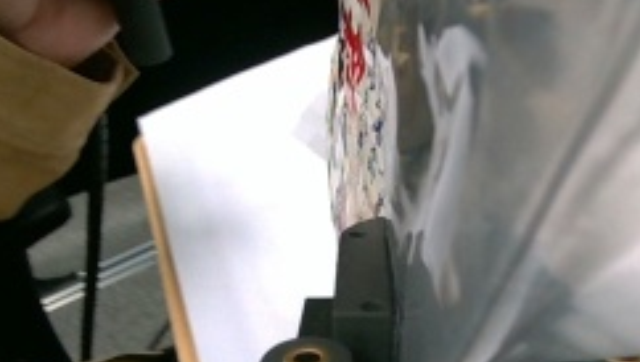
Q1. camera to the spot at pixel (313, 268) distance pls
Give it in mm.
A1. 365 mm.

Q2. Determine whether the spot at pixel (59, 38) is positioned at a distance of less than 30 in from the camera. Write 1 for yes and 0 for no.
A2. 1

